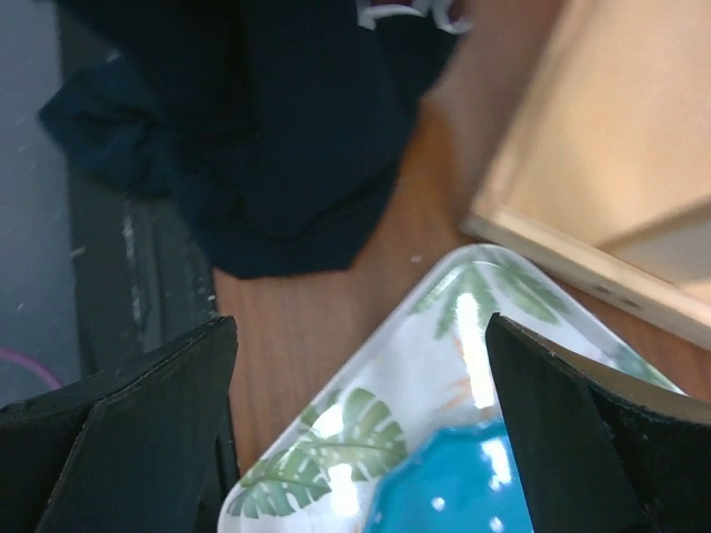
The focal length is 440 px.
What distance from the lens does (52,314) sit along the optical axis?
0.347 metres

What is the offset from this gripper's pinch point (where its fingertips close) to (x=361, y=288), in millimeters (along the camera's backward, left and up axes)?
(-193, 1, 6)

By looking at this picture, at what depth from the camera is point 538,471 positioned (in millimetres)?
106

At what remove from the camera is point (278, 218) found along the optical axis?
317 millimetres

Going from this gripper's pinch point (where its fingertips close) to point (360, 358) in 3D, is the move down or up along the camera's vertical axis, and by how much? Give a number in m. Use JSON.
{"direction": "down", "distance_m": 0.045}

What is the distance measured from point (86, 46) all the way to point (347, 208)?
0.936 ft

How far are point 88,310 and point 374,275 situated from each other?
0.231 m

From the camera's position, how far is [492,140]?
353 mm

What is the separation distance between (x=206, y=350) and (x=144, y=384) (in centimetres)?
3.3

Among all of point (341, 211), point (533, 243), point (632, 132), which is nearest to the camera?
point (533, 243)

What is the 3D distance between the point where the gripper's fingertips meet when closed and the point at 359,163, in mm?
171

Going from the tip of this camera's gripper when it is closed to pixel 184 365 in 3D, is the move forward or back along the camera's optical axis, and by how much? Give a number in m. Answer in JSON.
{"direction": "back", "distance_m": 0.042}

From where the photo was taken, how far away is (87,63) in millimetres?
377

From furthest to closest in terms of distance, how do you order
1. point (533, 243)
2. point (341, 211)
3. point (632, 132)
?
point (632, 132) → point (341, 211) → point (533, 243)

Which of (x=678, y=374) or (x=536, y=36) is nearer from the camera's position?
(x=678, y=374)

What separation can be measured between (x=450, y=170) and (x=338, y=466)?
0.244 m

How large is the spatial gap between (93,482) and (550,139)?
1.190 ft

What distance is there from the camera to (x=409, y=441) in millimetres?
319

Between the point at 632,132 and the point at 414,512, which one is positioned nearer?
the point at 414,512

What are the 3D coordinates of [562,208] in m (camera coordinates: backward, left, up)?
(-0.337, -0.154, 0.051)

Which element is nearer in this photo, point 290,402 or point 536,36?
point 290,402

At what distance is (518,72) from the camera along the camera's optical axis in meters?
0.360

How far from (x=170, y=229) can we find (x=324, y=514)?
250 millimetres

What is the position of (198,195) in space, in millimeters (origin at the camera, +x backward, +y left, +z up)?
(-313, 119, 56)

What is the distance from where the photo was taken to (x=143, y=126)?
12.89 inches

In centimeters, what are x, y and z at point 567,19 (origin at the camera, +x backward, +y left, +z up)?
(-30.9, -14.5, 18.2)

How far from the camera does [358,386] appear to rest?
328 mm
